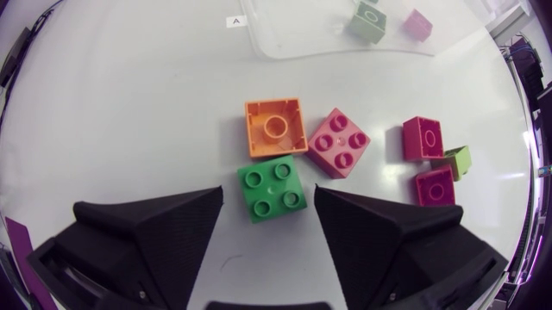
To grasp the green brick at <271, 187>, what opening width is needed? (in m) 0.032 m
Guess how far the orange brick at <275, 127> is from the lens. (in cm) 11.2 cm
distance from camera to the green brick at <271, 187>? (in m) 0.102 m
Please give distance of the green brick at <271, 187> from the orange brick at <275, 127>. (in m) 0.034 m
